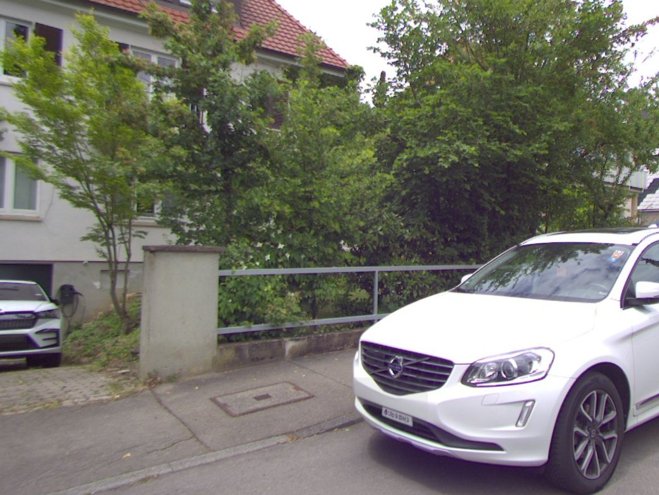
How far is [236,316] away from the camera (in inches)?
268

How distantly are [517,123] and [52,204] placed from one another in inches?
439

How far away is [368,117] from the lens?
8.86 m

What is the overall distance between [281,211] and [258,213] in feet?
0.99

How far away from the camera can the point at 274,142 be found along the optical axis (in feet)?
23.7

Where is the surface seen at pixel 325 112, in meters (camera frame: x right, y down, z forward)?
(-0.04, -1.68, 7.19)

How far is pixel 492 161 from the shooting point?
8498 millimetres

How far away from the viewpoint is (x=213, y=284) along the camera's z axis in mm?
7168

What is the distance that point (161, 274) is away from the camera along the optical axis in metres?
5.88

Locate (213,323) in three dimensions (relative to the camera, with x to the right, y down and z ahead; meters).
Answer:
(-1.38, 0.87, 6.90)

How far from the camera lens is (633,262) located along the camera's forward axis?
3.92 metres

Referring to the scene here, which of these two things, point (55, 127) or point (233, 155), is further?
point (55, 127)

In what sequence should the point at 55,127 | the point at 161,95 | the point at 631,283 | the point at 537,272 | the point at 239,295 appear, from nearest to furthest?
the point at 631,283, the point at 537,272, the point at 239,295, the point at 161,95, the point at 55,127

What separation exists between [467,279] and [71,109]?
7.54m

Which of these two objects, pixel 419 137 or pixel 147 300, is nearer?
pixel 147 300

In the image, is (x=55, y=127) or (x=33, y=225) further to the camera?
(x=33, y=225)

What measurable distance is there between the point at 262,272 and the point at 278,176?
139 cm

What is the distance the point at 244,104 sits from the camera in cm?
686

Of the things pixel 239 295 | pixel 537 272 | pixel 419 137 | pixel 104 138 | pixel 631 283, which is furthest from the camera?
pixel 104 138

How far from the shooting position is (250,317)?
685cm

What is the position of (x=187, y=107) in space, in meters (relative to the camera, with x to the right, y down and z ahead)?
(-1.64, -1.58, 6.70)

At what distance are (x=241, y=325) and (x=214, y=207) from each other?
7.13ft

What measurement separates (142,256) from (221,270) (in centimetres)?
967
